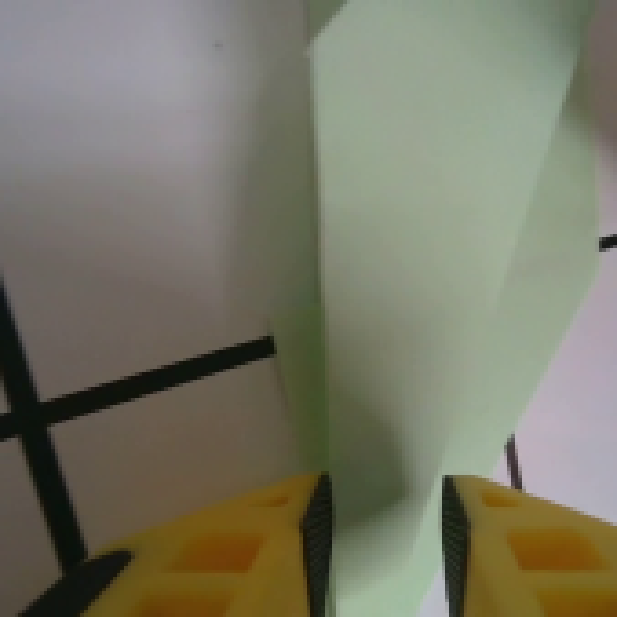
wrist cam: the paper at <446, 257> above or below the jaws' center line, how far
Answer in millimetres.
up by 28 mm
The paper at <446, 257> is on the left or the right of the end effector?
right
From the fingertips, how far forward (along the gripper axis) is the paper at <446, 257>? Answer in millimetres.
about 50 mm
